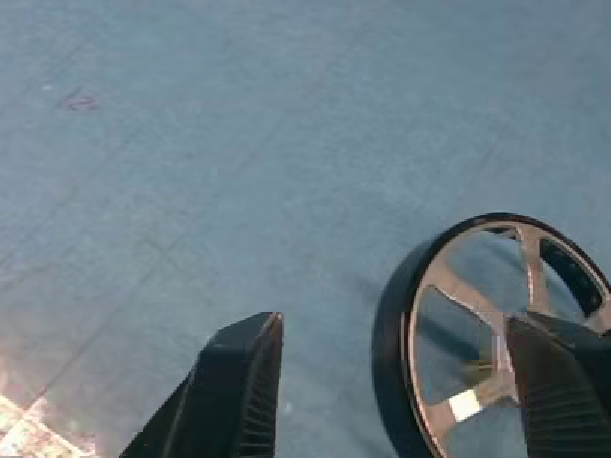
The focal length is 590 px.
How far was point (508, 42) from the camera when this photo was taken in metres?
0.274

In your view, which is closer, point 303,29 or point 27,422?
point 27,422

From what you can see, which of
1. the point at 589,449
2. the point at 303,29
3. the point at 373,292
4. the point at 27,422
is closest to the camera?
the point at 589,449

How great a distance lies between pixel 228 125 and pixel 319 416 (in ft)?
0.352

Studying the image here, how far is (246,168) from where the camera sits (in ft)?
0.689

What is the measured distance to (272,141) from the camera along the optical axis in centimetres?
21.8

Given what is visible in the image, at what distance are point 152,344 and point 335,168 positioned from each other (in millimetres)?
89

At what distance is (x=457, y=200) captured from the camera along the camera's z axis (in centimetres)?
22.2

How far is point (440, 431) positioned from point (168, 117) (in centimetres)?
13.9

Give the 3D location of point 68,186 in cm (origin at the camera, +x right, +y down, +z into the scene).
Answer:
(-7.7, -1.3, 19.6)

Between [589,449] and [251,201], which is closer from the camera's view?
[589,449]

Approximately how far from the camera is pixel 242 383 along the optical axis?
0.243 feet

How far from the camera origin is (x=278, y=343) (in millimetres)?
98

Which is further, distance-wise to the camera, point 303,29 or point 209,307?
point 303,29

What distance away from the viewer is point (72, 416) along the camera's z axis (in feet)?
0.531

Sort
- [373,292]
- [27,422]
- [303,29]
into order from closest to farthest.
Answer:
1. [27,422]
2. [373,292]
3. [303,29]

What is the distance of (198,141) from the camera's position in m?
0.212

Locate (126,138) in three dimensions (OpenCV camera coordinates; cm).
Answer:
(-6.1, -3.1, 20.7)

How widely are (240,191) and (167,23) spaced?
0.079m

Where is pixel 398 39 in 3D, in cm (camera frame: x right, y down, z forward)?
(4.0, -8.0, 25.6)

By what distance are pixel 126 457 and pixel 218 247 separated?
0.126m

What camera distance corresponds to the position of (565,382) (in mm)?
78
